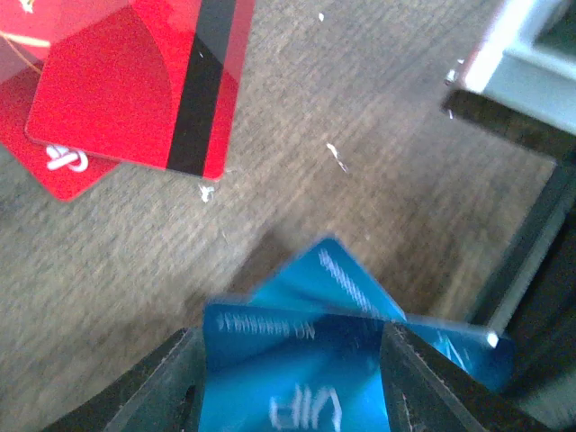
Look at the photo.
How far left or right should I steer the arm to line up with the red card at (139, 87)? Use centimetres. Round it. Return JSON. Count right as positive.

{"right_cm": -5}

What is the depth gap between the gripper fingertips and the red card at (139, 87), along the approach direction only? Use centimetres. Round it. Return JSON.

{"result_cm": 4}

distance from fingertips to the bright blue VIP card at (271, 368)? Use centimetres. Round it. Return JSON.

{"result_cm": 1}

